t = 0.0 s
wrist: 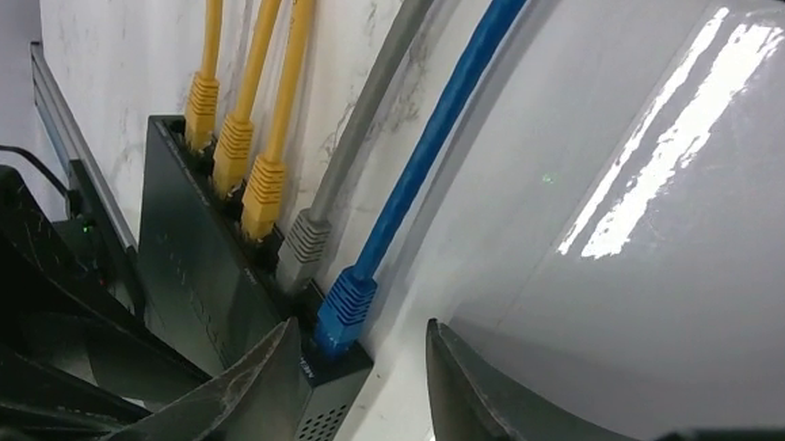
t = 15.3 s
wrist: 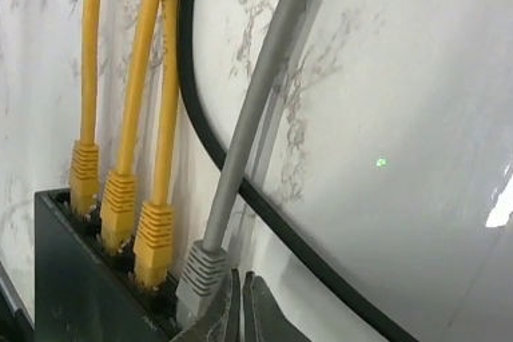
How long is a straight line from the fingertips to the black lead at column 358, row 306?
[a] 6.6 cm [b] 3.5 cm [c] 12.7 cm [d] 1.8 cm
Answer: [b] 3.5 cm
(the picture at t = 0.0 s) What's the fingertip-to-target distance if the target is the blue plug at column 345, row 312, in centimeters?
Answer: 1.4 cm
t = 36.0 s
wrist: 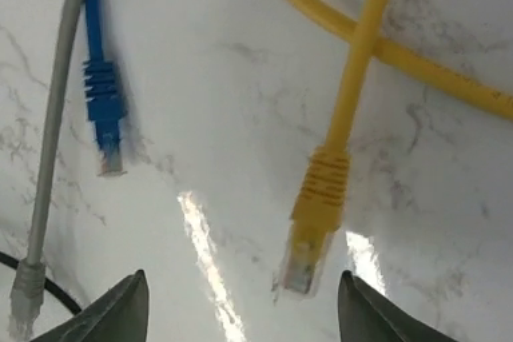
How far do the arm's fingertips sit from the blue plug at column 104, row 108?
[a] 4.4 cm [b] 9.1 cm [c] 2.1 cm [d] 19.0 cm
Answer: [b] 9.1 cm
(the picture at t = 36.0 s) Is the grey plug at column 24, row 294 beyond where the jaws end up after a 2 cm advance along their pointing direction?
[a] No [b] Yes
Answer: [b] Yes
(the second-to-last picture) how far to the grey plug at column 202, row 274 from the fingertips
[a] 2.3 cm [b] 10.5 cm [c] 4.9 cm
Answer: [a] 2.3 cm
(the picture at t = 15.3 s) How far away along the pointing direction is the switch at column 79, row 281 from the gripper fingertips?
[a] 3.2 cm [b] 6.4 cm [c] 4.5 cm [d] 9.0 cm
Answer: [c] 4.5 cm
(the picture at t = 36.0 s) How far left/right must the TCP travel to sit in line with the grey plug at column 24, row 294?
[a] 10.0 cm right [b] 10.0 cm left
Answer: [b] 10.0 cm left
